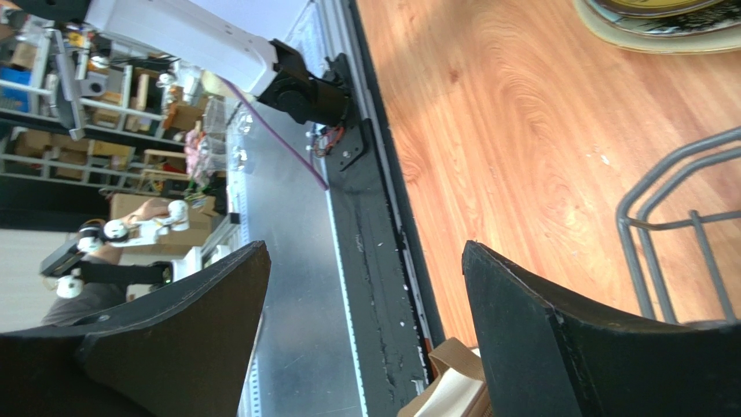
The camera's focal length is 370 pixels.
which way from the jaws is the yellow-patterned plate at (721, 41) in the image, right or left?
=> Right.
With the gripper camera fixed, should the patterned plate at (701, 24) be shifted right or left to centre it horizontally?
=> Left.
